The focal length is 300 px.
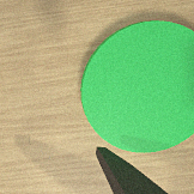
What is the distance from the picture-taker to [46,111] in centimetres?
19.2

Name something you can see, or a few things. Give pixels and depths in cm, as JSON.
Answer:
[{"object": "coaster", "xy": [150, 86], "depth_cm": 20.1}]

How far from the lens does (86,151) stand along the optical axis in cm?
20.8

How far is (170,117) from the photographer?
0.211 m

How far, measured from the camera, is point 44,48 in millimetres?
178

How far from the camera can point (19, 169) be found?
0.200 meters

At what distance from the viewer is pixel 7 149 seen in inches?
7.59
